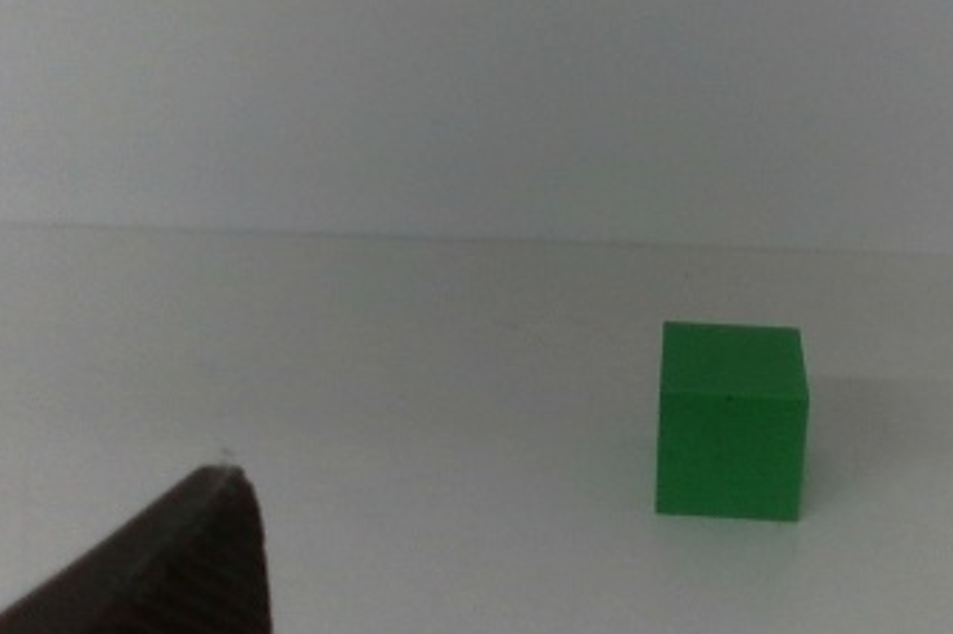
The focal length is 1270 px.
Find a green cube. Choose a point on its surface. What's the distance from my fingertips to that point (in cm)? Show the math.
Where the fingertips would meet: at (661, 559), depth ≈ 11.9 cm
Green cube: at (731, 376), depth ≈ 44.3 cm
Ahead = object depth - fingertip depth = 44.3 - 11.9 = 32.4 cm
Right of the fingertips ≈ 4.3 cm
Down from the fingertips ≈ 2.3 cm
Total distance = sqrt(ahead^2 + right^2 + down^2) = sqrt(32.4^2 + 4.3^2 + 2.3^2) = 32.8 cm
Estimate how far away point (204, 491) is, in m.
0.11
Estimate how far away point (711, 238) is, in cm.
65.8
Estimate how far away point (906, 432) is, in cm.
49.9
